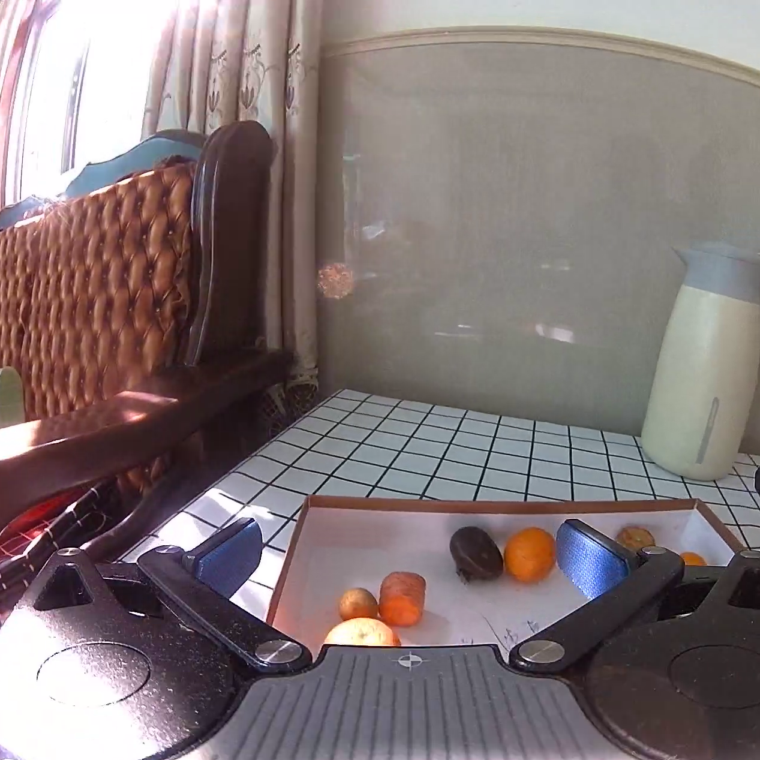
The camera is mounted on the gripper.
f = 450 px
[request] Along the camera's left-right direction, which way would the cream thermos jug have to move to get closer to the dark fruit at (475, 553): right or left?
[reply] left
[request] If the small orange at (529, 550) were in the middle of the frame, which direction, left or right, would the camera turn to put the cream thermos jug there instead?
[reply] right
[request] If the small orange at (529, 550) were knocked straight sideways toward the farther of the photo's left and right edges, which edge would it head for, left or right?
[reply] left
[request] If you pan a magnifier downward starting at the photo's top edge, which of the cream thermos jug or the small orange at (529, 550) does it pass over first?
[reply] the cream thermos jug
